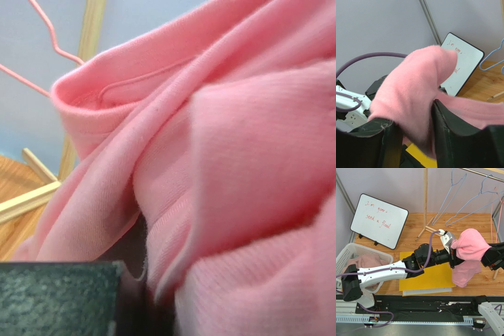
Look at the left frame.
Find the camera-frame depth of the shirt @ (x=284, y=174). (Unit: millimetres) About 60 millimetres from the camera.
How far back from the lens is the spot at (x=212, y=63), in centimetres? It's about 7 centimetres away.
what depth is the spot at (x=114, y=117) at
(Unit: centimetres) 9 centimetres.
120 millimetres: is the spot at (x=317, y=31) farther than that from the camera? No.
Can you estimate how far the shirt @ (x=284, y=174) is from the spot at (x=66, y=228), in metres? Straight line: 0.06 metres.
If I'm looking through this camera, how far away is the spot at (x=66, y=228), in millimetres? Around 87 millimetres.
